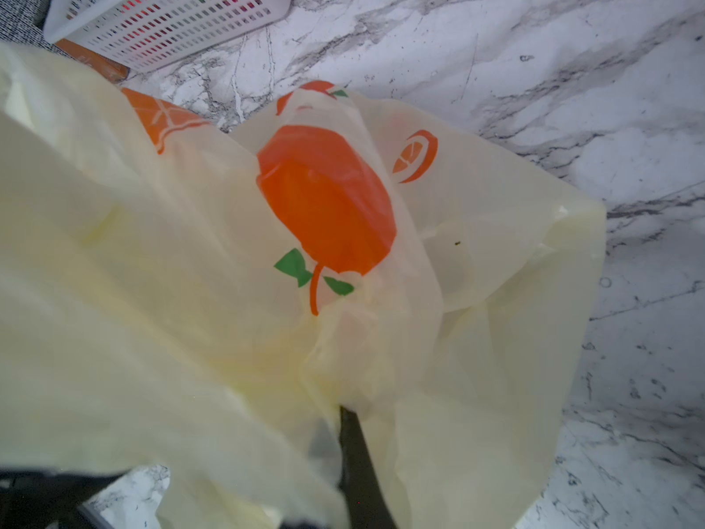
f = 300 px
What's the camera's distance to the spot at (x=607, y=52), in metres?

0.200 metres from the camera.

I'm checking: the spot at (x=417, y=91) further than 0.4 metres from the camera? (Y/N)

N

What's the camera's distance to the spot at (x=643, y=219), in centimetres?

The spot at (x=643, y=219) sits about 17.6 centimetres away.

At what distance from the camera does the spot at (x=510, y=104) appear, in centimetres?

The camera is 21.8 centimetres from the spot at (x=510, y=104).

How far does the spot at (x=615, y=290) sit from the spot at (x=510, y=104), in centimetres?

It comes to 13.4 centimetres.

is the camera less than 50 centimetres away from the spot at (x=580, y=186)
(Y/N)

Y

